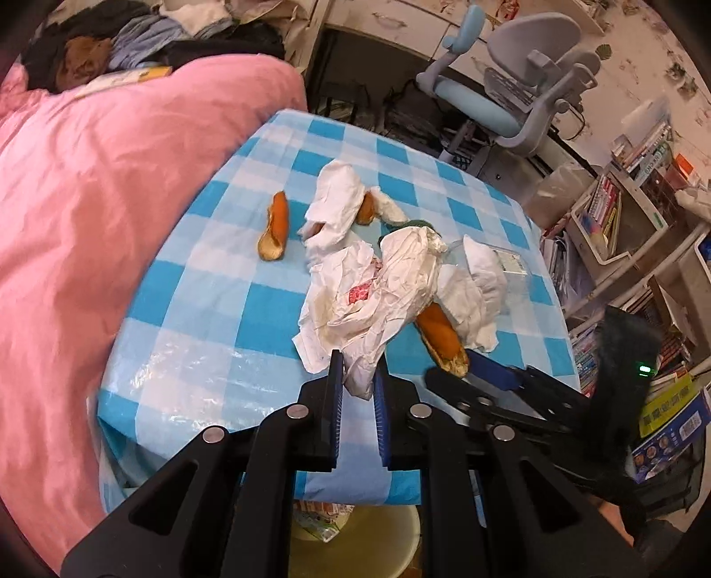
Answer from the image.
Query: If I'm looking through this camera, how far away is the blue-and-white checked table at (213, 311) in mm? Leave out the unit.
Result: 177
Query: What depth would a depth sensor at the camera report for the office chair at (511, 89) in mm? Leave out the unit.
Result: 530
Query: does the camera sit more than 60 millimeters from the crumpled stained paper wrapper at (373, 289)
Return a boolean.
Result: True
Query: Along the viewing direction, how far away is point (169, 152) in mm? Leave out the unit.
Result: 214
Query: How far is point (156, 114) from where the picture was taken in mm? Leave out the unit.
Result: 211
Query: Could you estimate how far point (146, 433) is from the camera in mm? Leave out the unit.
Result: 115
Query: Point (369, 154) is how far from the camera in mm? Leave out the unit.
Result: 377
